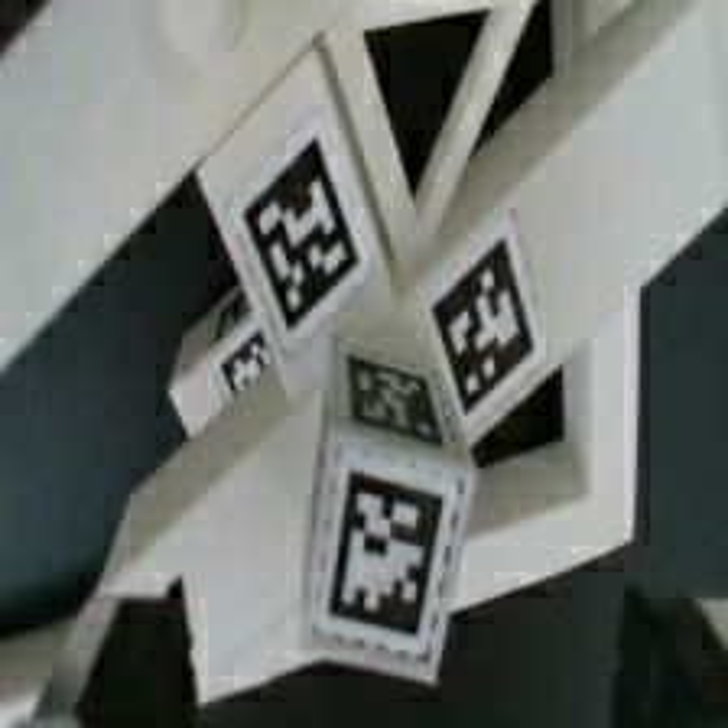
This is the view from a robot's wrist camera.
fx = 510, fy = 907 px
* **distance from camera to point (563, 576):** 10.8in
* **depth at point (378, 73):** 8.2in
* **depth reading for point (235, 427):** 5.6in
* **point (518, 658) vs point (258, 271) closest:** point (258, 271)
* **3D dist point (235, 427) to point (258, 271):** 1.3in
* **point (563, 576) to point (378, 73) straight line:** 6.9in
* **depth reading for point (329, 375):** 4.5in
